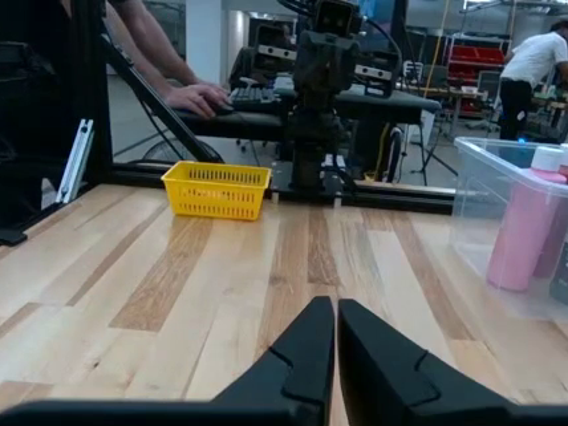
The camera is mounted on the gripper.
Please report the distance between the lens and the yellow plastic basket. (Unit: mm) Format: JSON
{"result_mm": 620}
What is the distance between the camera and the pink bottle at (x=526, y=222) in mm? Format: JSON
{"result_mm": 424}
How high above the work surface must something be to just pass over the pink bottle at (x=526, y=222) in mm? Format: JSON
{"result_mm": 156}
